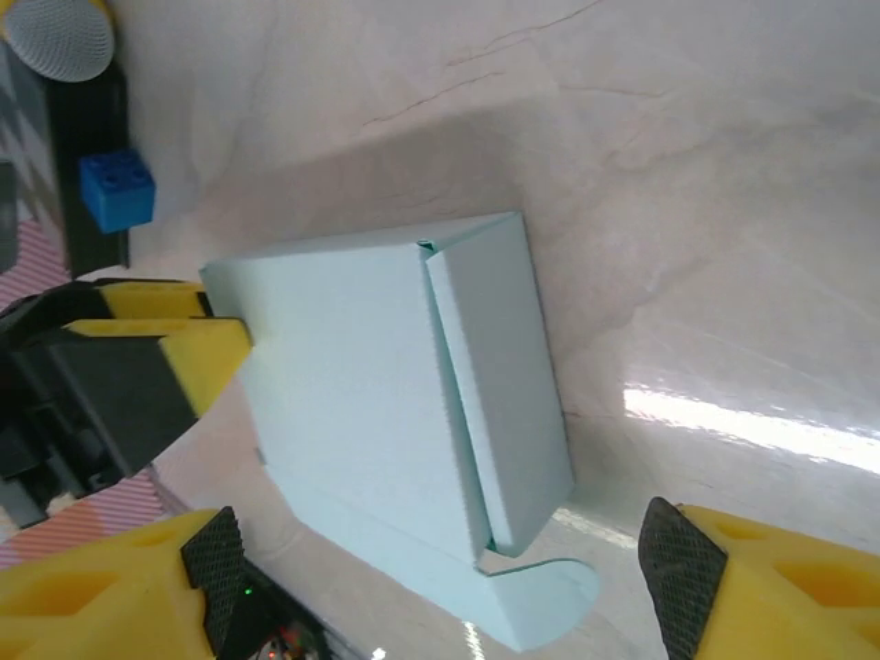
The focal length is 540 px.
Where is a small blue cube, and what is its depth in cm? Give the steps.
Pixel: (117, 189)
Edges: (110, 153), (125, 228)
Size in the image = √((125 - 110)² + (228 - 153)²) = 76 px
Physical size ≈ 4.8 cm
Depth = focal length × physical size / size in the image = 540 × 4.8 / 76 = 34.1 cm
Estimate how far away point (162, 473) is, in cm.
67.7
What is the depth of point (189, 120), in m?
0.284
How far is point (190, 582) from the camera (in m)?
0.076
